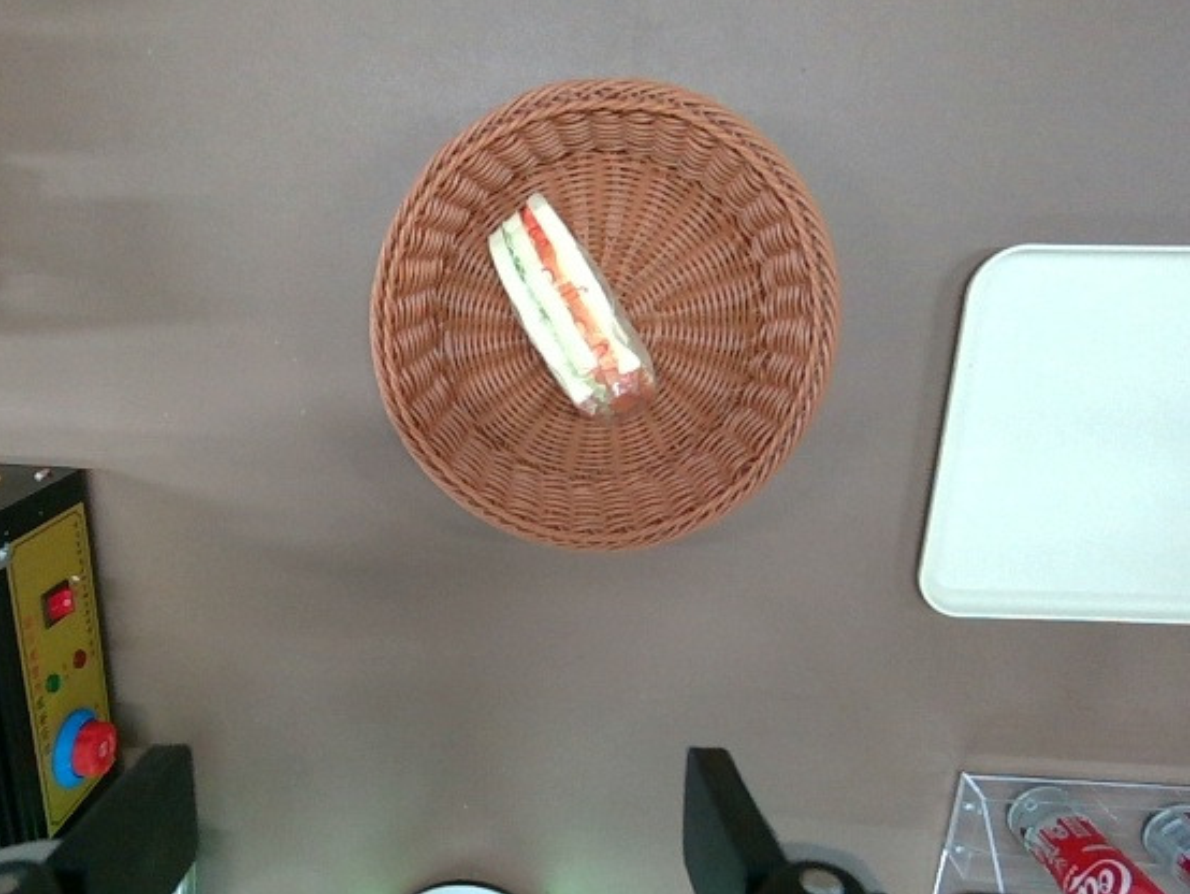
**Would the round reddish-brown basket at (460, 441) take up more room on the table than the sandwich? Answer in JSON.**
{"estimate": "yes"}

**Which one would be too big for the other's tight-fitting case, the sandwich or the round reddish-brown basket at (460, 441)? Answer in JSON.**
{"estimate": "the round reddish-brown basket"}

